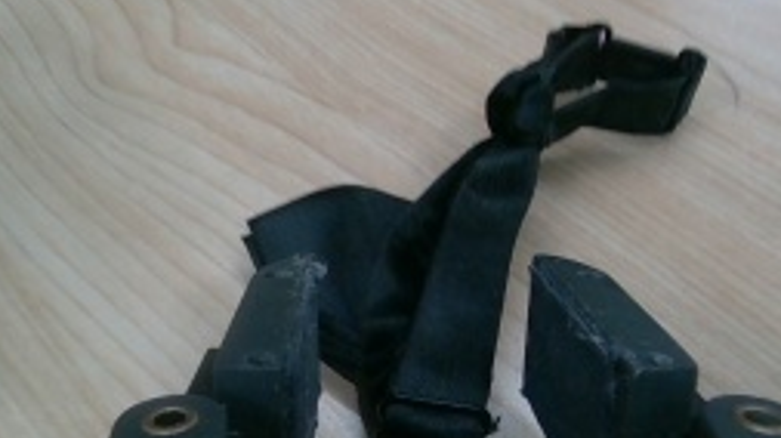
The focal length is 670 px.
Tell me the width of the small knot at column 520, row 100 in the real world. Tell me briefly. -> Best guess: 1.1 cm.
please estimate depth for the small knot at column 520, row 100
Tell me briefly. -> It's about 11.2 cm away.
